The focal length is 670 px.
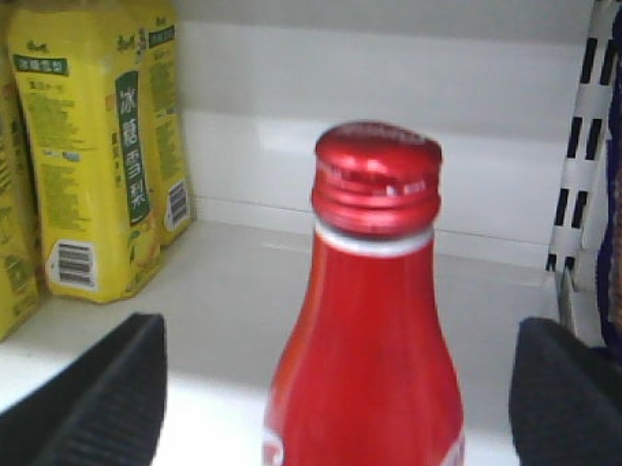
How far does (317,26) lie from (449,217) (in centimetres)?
16.0

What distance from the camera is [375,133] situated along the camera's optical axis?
13.7cm

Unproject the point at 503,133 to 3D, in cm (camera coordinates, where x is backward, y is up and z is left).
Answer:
(-43.5, 6.5, -12.6)

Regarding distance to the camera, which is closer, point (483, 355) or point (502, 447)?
point (502, 447)

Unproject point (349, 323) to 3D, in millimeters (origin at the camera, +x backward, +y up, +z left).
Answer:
(-143, -19, -8)

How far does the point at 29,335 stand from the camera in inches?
15.68

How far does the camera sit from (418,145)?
0.13 meters

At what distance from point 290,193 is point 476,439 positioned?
0.23m

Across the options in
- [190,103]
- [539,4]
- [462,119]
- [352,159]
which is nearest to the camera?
[352,159]

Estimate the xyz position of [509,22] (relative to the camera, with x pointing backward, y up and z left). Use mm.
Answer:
(-403, 129, -121)

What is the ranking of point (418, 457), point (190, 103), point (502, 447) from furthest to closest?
point (190, 103) > point (502, 447) > point (418, 457)

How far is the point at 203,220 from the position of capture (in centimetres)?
52.7

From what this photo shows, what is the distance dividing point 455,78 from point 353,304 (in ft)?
1.05

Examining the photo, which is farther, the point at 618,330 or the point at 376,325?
the point at 618,330

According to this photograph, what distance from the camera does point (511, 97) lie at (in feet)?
1.39

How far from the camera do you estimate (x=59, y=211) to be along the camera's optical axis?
0.40m

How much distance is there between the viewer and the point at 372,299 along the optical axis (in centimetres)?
14.0

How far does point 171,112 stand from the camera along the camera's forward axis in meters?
0.47

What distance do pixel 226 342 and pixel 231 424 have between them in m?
0.07

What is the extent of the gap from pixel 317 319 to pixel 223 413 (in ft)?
0.69

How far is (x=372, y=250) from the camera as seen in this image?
135 mm

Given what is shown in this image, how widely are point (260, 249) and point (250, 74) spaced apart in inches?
4.88

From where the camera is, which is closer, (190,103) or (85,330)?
(85,330)
